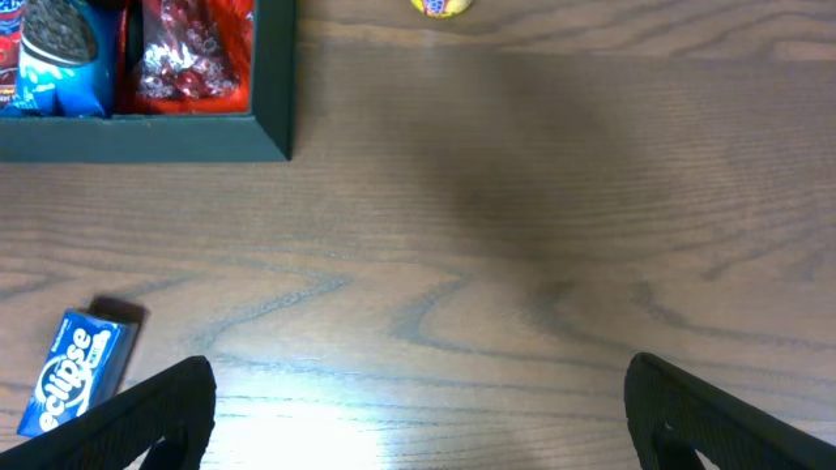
### Sideways, where's the blue mint packet seen at 82,370 compared to the fingertips? Use millimeters. Digits only. Count left as positive.
204

### Along the tool's pointing axis, how far past the tip is the blue mint packet seen at 82,370? Use millimeters. Digits only.
126

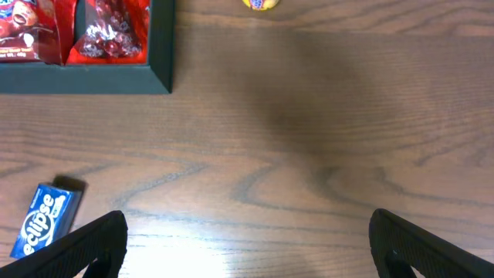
### Sideways, where's the red pouch seen at 112,43 compared to the fingertips? Use millimeters. Digits only. Use signs: + is left.
148

### Along the tool's pointing axis, how far past the tip is the small blue packet? Use millimeters. Digits only.
134

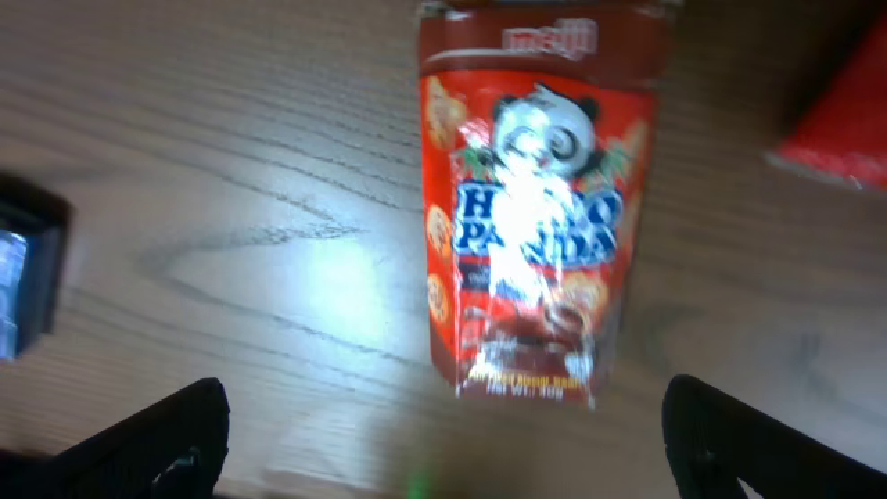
### Sideways, where's the red pouch seen at 836,147 compared to the fingertips? Use millimeters. Digits only. Positive means left.
-136

### Along the tool's pointing axis, how far past the tip is the red pouch seen at 836,147? Use millimeters. Digits only.
83

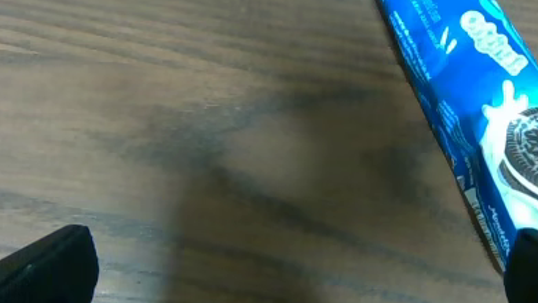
### Sideways, where's the blue Oreo pack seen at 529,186 compared to the fingertips? Use millimeters. Digits only. Use signs: + is left.
-82

### Along the tool's pointing axis, how far past the tip is the blue Oreo pack? Use millimeters. Digits only.
55

